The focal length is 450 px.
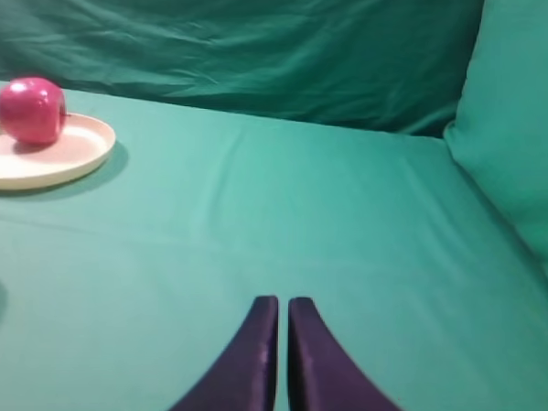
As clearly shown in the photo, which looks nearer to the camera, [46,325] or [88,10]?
[46,325]

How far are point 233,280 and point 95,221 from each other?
15.9 cm

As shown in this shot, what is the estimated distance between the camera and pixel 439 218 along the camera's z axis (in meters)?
0.503

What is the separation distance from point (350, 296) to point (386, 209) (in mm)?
158

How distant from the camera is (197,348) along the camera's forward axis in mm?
328

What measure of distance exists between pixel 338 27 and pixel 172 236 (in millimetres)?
432

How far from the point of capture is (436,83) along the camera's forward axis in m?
0.705

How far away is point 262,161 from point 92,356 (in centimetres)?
33.4

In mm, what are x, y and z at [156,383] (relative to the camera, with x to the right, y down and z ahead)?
(-77, 117, 302)

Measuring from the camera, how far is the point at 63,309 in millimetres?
350

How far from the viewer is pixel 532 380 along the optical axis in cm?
32.5

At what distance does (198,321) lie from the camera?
1.146 feet

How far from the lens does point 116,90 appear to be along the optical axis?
77.0cm

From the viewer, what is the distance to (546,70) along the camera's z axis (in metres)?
0.449

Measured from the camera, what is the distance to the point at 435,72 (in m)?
0.698

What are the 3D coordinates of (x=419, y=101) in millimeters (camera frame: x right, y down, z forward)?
(233, -167, 721)

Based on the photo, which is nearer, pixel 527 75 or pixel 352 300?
pixel 352 300

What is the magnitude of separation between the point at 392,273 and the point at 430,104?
405 mm

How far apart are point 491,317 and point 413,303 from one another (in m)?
0.064

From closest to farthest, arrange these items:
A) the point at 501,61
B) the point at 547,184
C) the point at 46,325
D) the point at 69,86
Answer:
the point at 46,325
the point at 547,184
the point at 501,61
the point at 69,86

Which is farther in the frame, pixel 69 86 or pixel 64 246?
pixel 69 86

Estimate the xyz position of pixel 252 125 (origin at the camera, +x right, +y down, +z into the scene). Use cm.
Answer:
(-3.3, -12.1, 68.4)

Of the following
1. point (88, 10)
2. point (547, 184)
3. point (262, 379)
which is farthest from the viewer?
point (88, 10)
